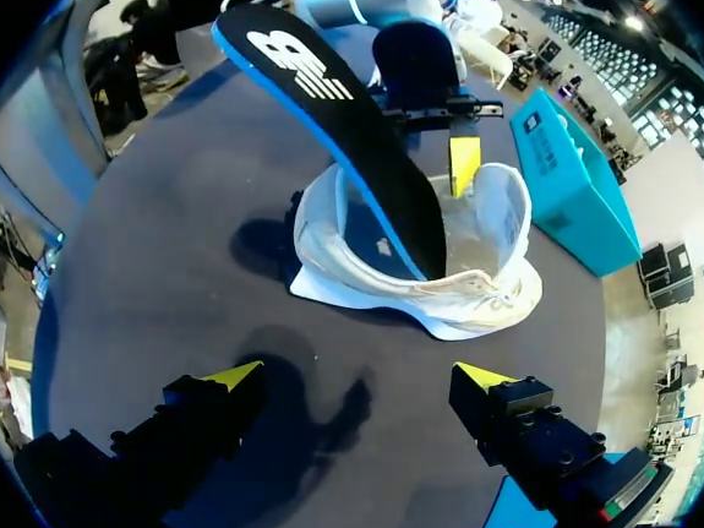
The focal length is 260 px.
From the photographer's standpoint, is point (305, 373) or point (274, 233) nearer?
point (305, 373)

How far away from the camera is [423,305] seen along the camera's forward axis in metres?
0.201

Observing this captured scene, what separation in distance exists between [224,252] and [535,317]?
0.404 metres

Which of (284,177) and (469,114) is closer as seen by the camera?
(469,114)

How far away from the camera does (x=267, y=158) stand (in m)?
0.276

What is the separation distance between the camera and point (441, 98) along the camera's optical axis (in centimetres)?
17.7

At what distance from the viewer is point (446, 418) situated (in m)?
0.221

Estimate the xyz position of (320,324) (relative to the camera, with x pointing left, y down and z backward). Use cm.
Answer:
(2.9, 5.4, -22.8)

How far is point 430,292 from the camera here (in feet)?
0.569

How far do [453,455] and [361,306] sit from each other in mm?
197

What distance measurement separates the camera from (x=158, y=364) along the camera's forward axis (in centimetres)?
17.4

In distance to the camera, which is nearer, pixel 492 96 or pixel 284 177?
pixel 284 177

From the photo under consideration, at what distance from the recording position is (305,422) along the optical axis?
0.193 meters

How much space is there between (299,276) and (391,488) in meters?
0.230

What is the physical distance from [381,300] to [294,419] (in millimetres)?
131

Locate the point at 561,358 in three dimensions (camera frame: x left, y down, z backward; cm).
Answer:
(-33.4, 14.8, -29.0)

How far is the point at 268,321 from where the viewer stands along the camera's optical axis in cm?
21.7
